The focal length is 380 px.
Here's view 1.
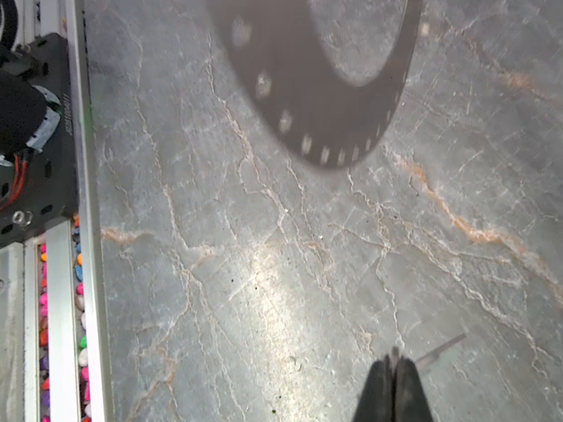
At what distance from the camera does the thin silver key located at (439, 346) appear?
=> 21.9 cm
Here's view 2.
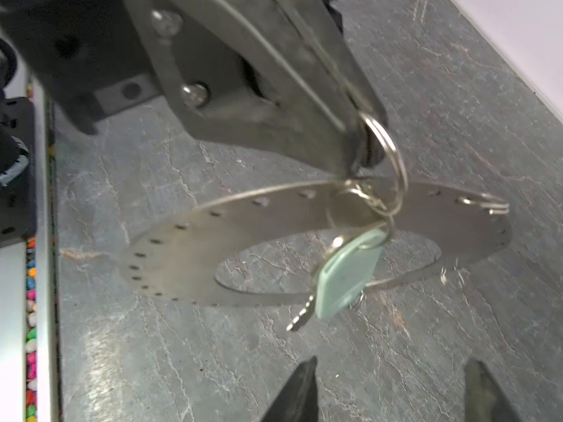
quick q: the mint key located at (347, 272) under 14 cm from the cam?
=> yes
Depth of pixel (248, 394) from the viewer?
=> 38.6 cm
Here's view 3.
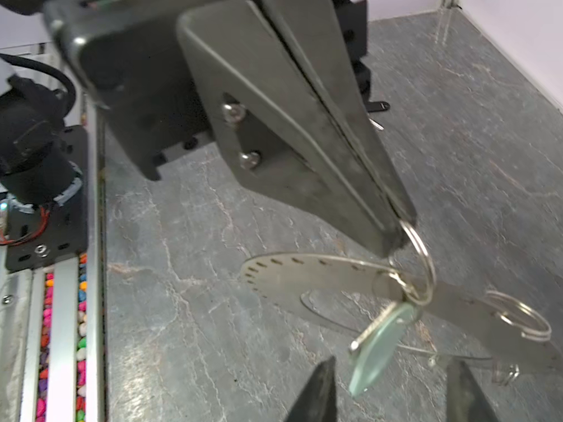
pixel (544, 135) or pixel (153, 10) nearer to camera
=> pixel (153, 10)
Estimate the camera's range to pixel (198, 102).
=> 14.0 cm
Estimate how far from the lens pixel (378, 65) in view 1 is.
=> 28.8 cm
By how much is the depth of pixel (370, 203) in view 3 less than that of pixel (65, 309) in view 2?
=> 34.8 cm
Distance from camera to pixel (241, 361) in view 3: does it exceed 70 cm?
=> no
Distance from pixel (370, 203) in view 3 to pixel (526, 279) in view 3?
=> 42.3 cm
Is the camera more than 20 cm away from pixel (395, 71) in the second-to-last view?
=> yes
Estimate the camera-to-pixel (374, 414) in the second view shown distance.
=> 36.3 cm
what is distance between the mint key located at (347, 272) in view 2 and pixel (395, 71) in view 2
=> 57.6 cm
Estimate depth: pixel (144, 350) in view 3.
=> 43.9 cm
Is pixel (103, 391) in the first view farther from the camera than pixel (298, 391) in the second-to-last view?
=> yes
